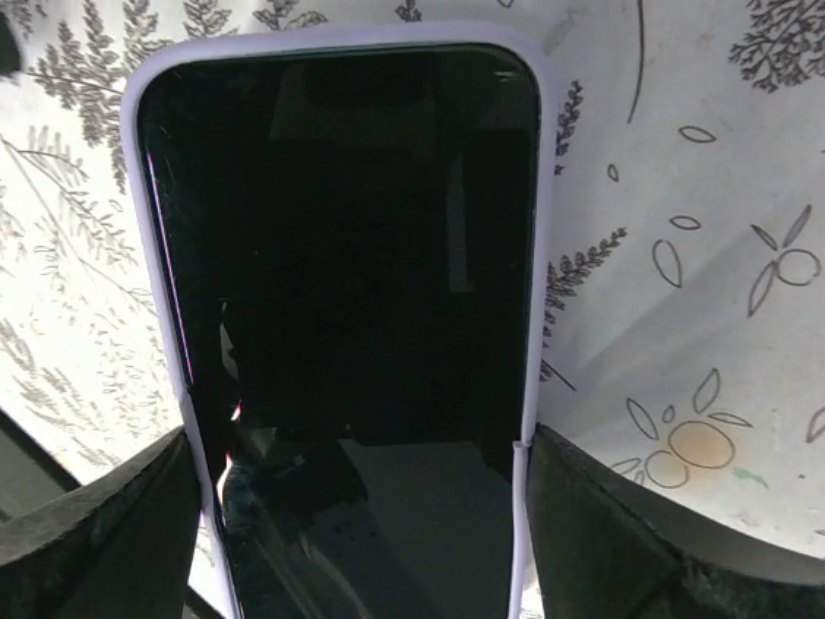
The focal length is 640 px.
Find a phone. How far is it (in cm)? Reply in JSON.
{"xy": [337, 149], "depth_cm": 11.1}
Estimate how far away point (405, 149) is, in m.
0.111
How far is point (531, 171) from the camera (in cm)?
11.2
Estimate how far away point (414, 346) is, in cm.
12.7
